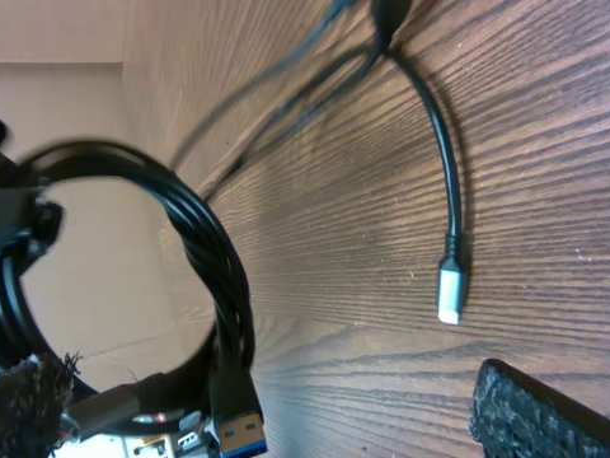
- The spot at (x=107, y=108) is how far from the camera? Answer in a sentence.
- From where the picture was taken, the spot at (x=107, y=108) is about 896 millimetres away.
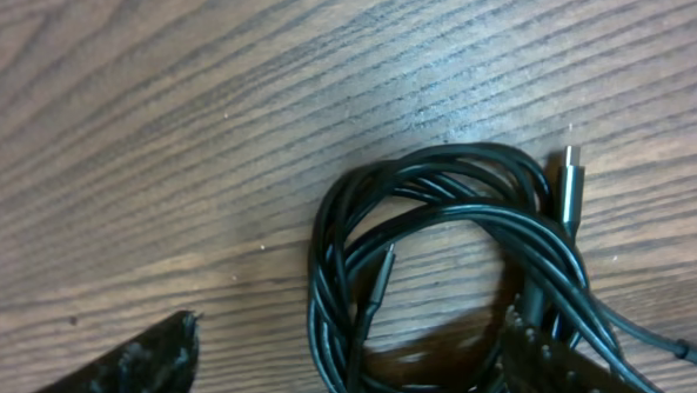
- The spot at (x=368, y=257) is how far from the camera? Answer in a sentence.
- From where the picture was taken, the spot at (x=368, y=257) is about 151 millimetres away.
